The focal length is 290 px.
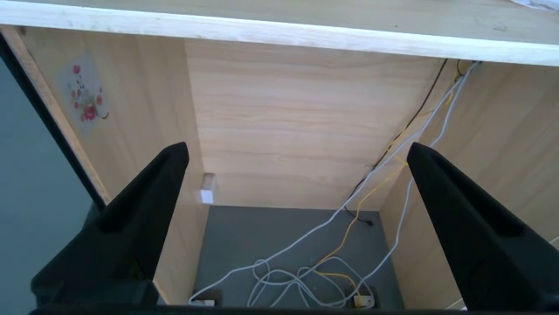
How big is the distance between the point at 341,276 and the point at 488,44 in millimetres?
995

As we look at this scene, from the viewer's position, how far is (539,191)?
572 millimetres

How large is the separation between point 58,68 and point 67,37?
3.9 centimetres

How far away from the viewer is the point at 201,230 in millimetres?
1083

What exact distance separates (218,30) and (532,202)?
0.70 meters

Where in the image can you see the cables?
(345, 236)

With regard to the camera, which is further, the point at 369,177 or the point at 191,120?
the point at 369,177

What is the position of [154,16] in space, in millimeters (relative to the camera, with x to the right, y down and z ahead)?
(-91, -109, 205)

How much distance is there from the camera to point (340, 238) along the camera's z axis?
1.16 metres

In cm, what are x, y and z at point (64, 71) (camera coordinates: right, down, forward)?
(-23.5, -10.4, 30.7)

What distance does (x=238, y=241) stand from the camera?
1.13m

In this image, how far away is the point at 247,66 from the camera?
0.75 meters

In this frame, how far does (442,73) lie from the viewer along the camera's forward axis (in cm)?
77.9

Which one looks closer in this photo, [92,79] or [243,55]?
[92,79]

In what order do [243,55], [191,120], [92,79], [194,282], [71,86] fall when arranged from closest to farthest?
1. [71,86]
2. [92,79]
3. [243,55]
4. [191,120]
5. [194,282]

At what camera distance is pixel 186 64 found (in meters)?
0.72

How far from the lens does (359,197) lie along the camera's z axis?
118.7cm

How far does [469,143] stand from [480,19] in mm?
582
